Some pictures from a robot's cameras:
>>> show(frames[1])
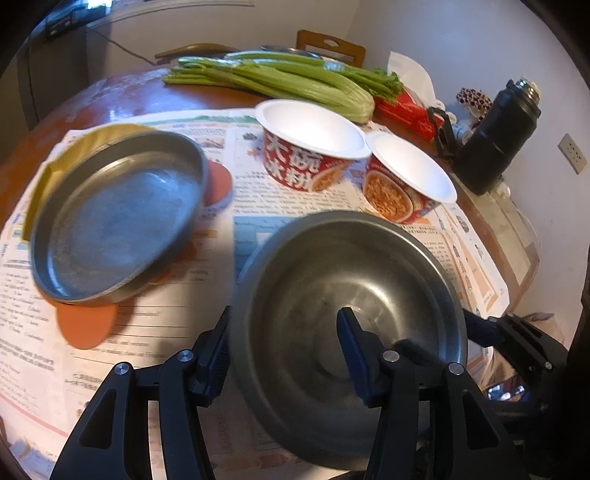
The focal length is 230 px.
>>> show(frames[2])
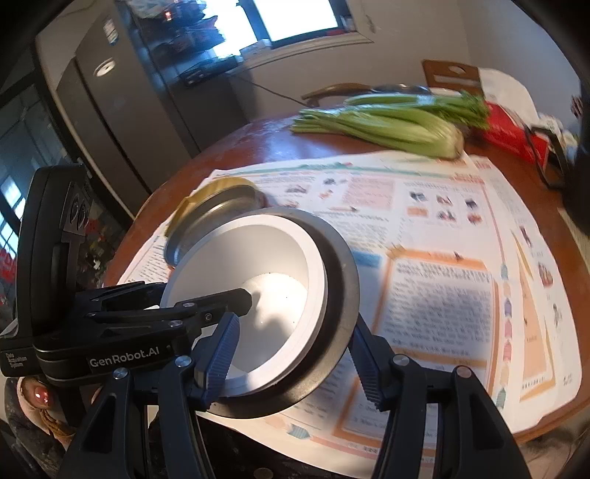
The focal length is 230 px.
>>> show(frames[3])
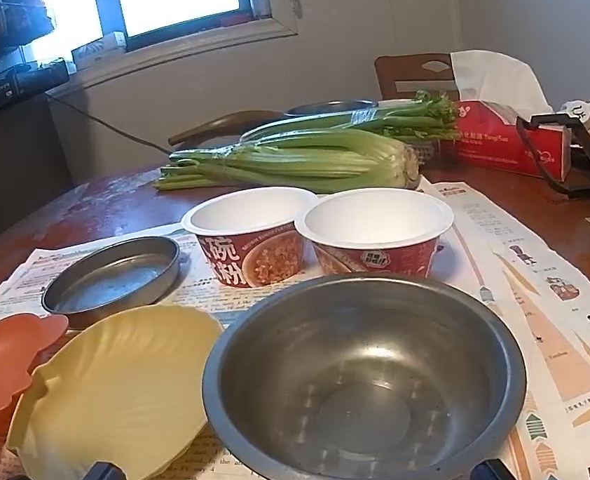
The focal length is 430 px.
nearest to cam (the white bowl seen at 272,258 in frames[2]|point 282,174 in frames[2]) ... white bowl seen at 272,258 in frames[2]
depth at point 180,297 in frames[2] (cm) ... 14.0
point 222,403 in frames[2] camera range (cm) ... 9.1
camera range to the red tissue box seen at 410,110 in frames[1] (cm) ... 37.1
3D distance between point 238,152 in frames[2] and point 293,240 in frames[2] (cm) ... 50.4
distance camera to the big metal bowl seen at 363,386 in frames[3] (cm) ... 22.2
